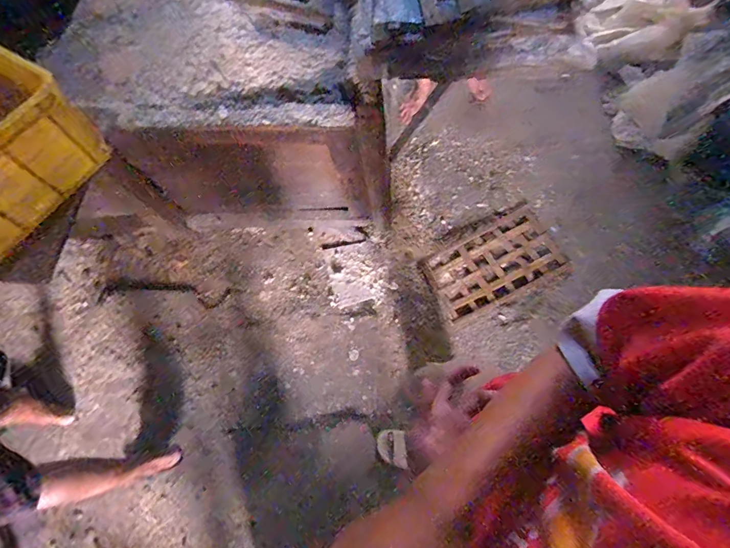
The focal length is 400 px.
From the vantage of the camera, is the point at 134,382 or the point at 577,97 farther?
the point at 577,97

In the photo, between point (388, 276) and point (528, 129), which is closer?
point (388, 276)

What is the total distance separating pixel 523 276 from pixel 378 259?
0.548 metres

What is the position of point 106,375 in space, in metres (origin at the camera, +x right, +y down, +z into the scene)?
(-0.911, 0.359, 1.412)

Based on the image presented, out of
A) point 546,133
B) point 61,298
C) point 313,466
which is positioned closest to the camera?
point 313,466

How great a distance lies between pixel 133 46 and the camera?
3.141ft

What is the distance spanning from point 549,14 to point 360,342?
3.493ft

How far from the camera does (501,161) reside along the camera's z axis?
5.481 feet

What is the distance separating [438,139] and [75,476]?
65.93 inches

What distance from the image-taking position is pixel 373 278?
1.500 m

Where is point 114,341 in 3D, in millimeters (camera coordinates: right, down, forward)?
(-914, 245, 1464)

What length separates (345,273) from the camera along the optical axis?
4.948ft

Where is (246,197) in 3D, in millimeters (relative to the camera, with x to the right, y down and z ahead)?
(-443, -286, 1495)

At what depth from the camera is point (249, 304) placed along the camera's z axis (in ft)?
5.000

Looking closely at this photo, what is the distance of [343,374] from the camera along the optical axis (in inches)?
54.86

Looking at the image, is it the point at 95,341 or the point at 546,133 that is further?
the point at 546,133

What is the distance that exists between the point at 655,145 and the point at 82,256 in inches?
86.19

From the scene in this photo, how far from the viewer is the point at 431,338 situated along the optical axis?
1461mm

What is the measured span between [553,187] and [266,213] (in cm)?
114.3

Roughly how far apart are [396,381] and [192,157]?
106.5 cm

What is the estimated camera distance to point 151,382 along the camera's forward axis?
1.430 metres

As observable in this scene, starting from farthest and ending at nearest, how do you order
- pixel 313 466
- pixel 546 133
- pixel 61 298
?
pixel 546 133 → pixel 61 298 → pixel 313 466

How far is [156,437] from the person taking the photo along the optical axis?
1.376m
